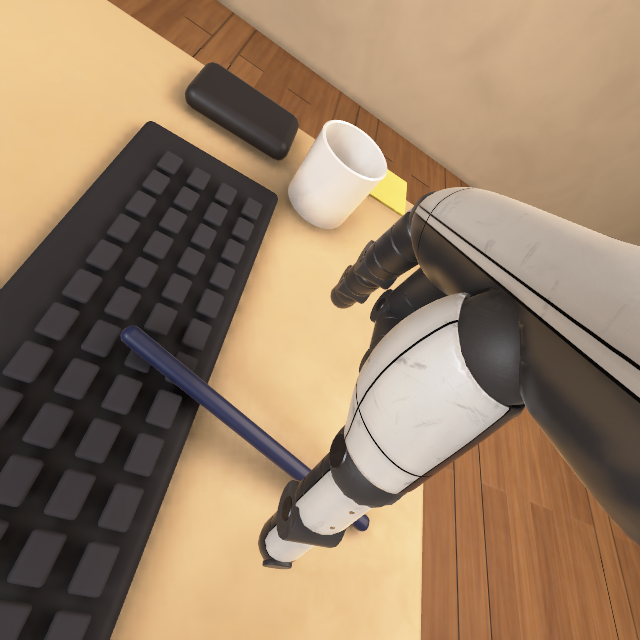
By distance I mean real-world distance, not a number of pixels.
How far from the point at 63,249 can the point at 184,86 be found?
0.303 meters

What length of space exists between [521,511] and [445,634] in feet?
1.952

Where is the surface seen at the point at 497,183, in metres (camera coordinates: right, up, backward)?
(1.202, 0.924, -2.585)

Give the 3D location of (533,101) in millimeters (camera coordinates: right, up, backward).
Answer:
(1205, 1234, -2156)

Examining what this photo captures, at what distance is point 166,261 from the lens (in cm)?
34.0

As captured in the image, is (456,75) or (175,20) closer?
(175,20)

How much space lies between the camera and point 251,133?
1.556ft

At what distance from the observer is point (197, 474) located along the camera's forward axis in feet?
0.963

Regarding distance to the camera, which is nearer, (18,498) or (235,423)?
(18,498)

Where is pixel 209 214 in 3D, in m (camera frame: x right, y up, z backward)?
(-0.109, 0.104, -0.375)

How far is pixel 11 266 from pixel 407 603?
1.399ft

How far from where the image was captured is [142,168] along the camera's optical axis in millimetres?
371

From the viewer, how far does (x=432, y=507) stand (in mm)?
1297

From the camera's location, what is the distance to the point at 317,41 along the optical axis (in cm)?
210.4

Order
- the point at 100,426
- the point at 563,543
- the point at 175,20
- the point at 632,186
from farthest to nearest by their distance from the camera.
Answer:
the point at 632,186 → the point at 175,20 → the point at 563,543 → the point at 100,426

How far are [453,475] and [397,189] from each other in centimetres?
116.7

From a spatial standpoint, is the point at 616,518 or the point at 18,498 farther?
the point at 18,498

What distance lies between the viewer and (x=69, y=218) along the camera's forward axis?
1.027 feet

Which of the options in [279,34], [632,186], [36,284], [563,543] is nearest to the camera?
[36,284]

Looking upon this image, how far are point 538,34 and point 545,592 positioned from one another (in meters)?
2.492

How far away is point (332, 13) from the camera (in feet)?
6.535

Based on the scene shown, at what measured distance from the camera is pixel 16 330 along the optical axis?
0.851 feet

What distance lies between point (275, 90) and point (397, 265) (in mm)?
2093
